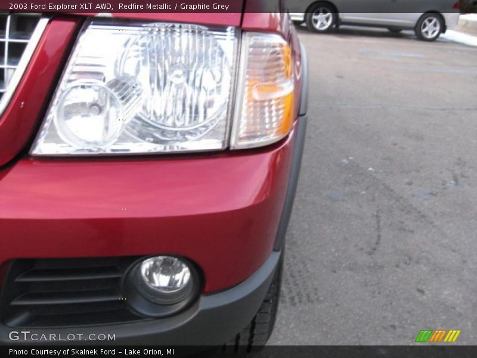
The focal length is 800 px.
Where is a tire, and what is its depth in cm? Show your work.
Pixel: (259, 320)
Edges: (241, 352), (282, 255)
Span in the image = sqrt((282 - 241)^2 + (352 - 255)^2) = 105 px
Physical span: about 24.9 cm
Distance = focal length * physical span / span in the image = 800 * 24.9 / 105 = 189.7 cm
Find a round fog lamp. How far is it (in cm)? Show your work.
Pixel: (164, 279)
Edges: (136, 273), (192, 286)
Span in the image = sqrt((192 - 136)^2 + (286 - 273)^2) = 57 px
Physical span: about 10.9 cm
Distance = focal length * physical span / span in the image = 800 * 10.9 / 57 = 153.0 cm
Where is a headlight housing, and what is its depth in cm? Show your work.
Pixel: (168, 91)
Edges: (52, 102), (293, 79)
Span in the image = sqrt((293 - 52)^2 + (102 - 79)^2) = 242 px
Physical span: about 44.6 cm
Distance = focal length * physical span / span in the image = 800 * 44.6 / 242 = 147.4 cm
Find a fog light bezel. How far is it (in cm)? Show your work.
Pixel: (155, 304)
Edges: (122, 292), (201, 289)
Span in the image = sqrt((201 - 122)^2 + (292 - 289)^2) = 79 px
Physical span: about 15.0 cm
Distance = focal length * physical span / span in the image = 800 * 15.0 / 79 = 151.9 cm
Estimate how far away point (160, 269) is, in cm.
152.8
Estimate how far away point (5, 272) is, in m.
1.422
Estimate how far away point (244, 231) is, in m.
1.457
